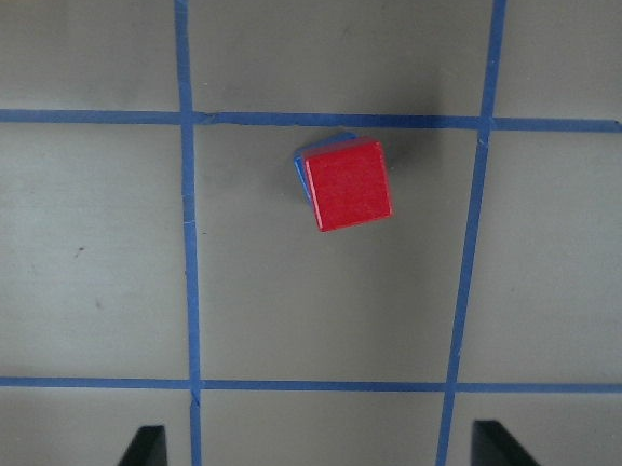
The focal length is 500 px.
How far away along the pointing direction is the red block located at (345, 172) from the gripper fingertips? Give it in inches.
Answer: Roughly 6.7 in
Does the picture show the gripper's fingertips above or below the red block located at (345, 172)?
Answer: Below
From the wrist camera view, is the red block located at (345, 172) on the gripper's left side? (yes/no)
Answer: No
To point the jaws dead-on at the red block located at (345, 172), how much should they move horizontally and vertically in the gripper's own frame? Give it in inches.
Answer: Right: 1.2 in; up: 3.6 in
